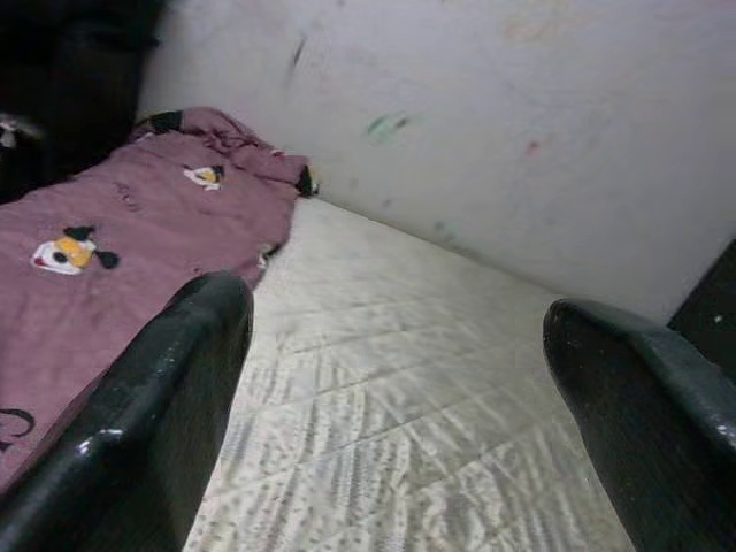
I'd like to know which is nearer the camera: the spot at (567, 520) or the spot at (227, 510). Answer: The spot at (227, 510)
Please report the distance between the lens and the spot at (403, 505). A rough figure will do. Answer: 57 cm
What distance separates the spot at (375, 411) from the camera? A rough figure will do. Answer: 70 cm
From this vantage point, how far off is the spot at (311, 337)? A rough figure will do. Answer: 80 cm
